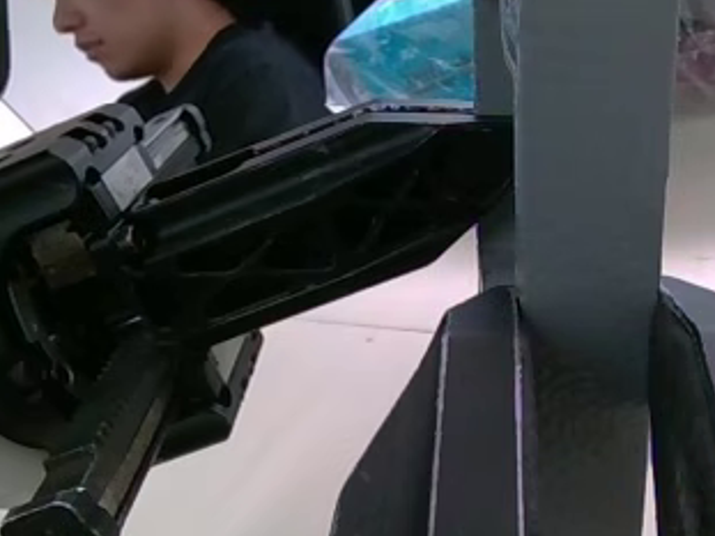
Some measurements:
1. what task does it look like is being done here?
it's not clear, since no object is plainly being handled.
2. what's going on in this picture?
a black mechanical arm and a grey upright post stand over a pale surface, with a person in a dark top partly visible behind them.
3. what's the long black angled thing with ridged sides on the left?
part of a robot arm or gripper
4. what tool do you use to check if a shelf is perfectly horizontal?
a spirit level
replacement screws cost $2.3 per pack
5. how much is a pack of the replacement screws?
$2.3
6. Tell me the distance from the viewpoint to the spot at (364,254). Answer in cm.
15.9cm
